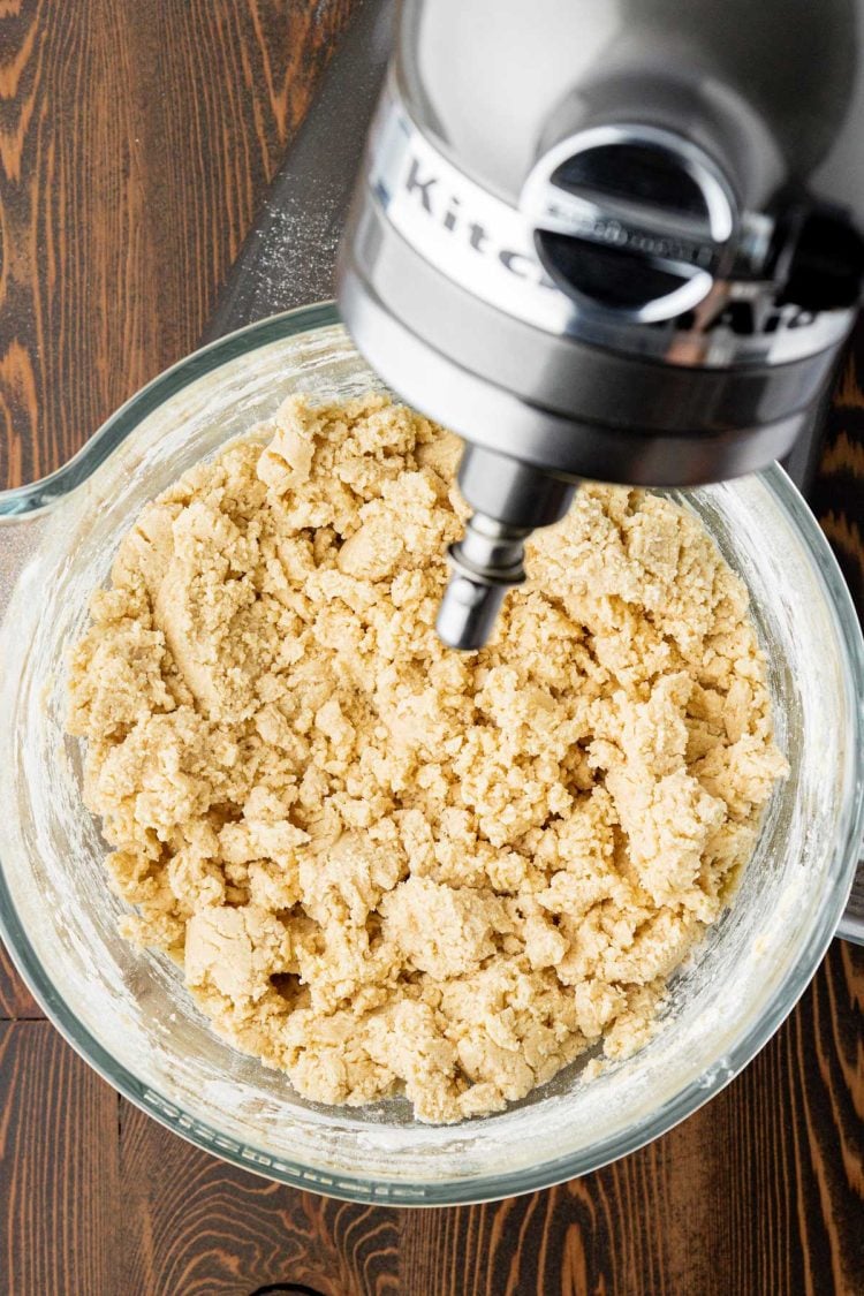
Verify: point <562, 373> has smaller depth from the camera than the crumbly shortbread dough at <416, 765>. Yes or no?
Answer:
yes
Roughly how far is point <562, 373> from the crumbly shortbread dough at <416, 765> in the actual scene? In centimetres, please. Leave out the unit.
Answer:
21.3
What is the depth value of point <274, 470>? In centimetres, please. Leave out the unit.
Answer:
46.3
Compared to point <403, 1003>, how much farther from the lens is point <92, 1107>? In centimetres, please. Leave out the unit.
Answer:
12.9
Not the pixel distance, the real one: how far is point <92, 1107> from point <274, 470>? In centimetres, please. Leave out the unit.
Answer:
24.5
